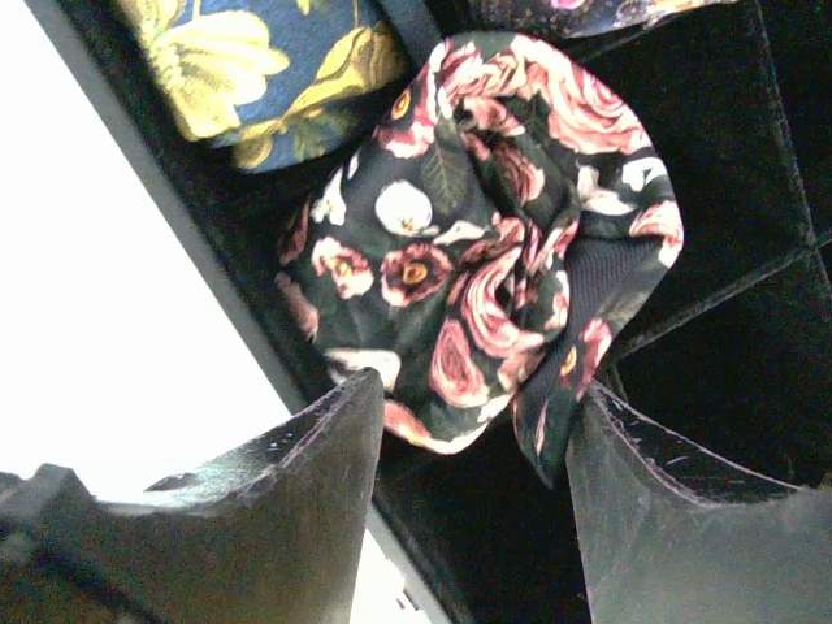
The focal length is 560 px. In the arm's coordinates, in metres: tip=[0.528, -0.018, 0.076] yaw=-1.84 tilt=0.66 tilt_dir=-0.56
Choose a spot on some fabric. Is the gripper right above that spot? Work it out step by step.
Fabric: at (479, 250)
Spot straight below the gripper: (467, 380)
Gap right in the image ≈ 0.003 m
Gap up in the image ≈ 0.035 m
Image right, in the arm's axes = (cos(yaw), sin(yaw)) = (cos(-1.84), sin(-1.84)) = (-0.266, -0.964)
Image up, in the arm's axes = (-sin(yaw), cos(yaw)) = (0.964, -0.266)
Move = gap right × image right + gap up × image up = 0.003 × (-0.266, -0.964) + 0.035 × (0.964, -0.266) = (0.033, -0.012) m
Target = tip + move = (0.528, -0.018) + (0.033, -0.012) = (0.561, -0.030) m
Distance to move = √(0.033² + (-0.012)²) = 0.035 m
Lined up (within 0.02 m)? 0.035 ≥ 0.02, so no
